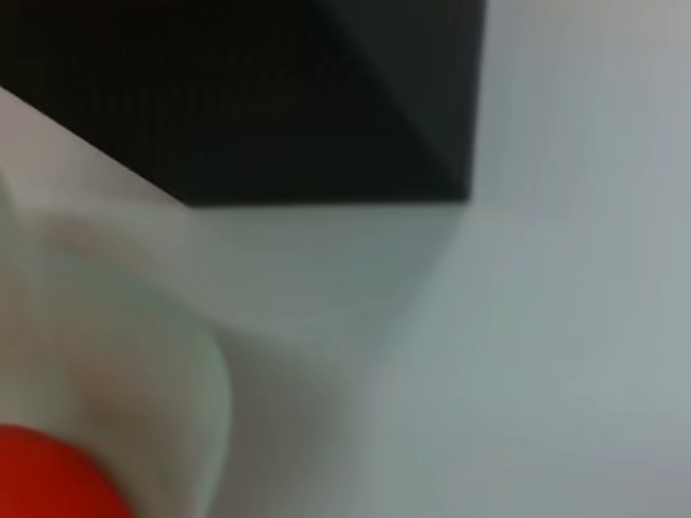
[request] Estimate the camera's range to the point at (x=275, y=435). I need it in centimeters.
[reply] 23.7 centimeters
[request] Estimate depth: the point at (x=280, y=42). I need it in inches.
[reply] 6.2 inches
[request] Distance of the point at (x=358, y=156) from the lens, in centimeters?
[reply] 20.5 centimeters
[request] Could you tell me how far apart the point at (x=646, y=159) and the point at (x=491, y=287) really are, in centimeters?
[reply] 4.1 centimeters
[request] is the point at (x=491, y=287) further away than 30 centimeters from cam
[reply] no
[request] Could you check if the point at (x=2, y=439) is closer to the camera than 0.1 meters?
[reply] no
